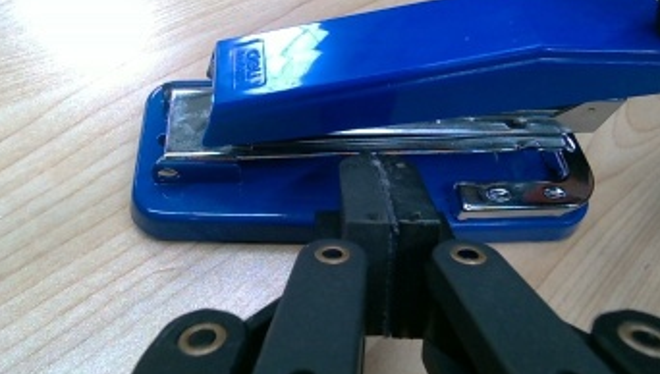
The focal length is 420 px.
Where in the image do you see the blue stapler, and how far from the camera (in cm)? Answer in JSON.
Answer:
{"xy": [406, 116], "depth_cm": 9.5}

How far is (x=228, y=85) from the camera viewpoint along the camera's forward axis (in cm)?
9.2

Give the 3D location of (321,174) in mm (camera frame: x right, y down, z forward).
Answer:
(-2, -3, 111)

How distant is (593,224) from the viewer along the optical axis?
13.5 centimetres

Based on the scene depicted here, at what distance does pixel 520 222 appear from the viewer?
119 mm

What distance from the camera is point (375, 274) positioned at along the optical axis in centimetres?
6.4

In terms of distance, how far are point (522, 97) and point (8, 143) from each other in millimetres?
136

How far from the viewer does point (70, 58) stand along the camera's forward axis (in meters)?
0.138

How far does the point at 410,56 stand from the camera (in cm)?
8.9

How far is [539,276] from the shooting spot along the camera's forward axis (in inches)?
4.79

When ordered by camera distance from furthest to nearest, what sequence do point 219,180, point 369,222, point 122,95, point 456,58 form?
point 122,95 > point 219,180 > point 456,58 > point 369,222

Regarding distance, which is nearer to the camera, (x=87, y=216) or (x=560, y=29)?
(x=560, y=29)

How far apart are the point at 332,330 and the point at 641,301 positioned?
0.407 feet

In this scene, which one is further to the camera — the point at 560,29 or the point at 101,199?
the point at 101,199

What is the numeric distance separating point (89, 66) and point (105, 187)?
4.9 centimetres

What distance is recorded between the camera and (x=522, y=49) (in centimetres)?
8.6

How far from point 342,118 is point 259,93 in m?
0.019

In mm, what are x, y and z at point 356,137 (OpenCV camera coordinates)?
(7, -13, 109)
